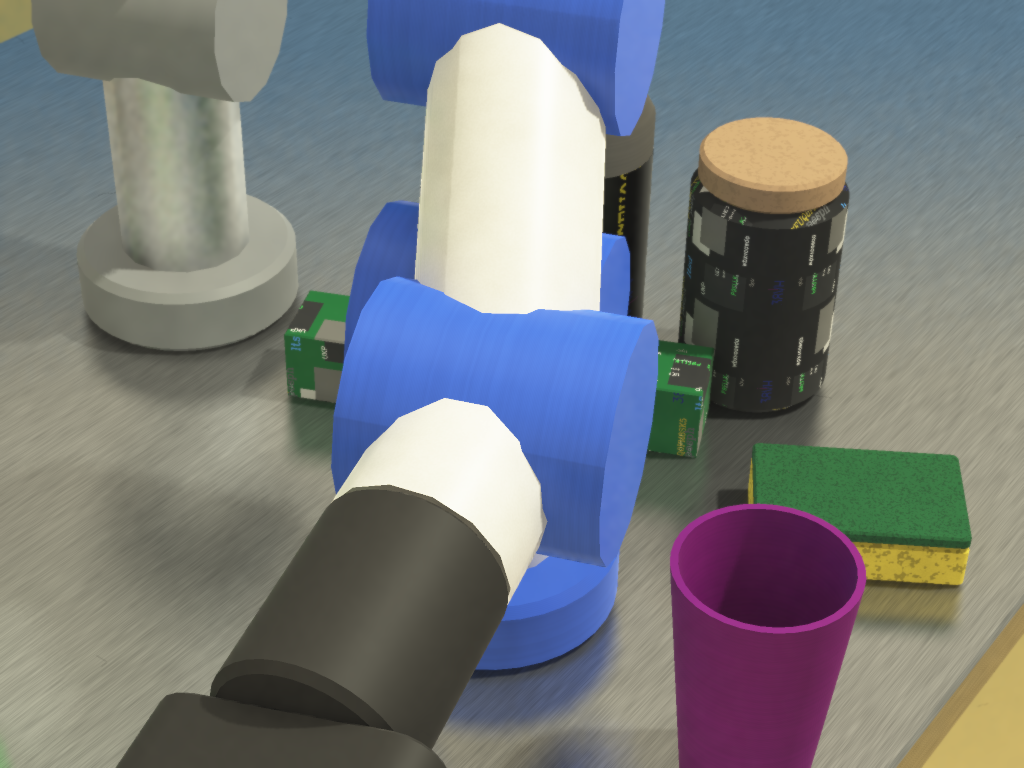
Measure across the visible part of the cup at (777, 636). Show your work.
Actual span ≈ 6.3 cm
Edges: (673, 636), (849, 636)
Apparent span = 849 - 673 = 176 px
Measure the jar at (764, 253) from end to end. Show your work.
Actual span ≈ 14.1 cm
Edges: (752, 411), (775, 118)
Apparent span = √((775 - 752)² + (411 - 118)²) = 294 px
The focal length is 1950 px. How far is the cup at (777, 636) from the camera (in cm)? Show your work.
Depth = focal length × actual span / apparent span = 1950 × 6.3 / 176 = 69.8 cm
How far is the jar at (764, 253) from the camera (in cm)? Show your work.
Depth = focal length × actual span / apparent span = 1950 × 14.1 / 294 = 93.5 cm
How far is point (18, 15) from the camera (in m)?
2.832
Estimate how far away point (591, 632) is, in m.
0.820
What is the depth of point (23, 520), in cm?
88.2
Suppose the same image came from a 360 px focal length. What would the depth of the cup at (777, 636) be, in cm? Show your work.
Depth = focal length × actual span / apparent span = 360 × 6.3 / 176 = 12.9 cm
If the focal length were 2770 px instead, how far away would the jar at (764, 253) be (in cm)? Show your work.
Depth = focal length × actual span / apparent span = 2770 × 14.1 / 294 = 132.8 cm
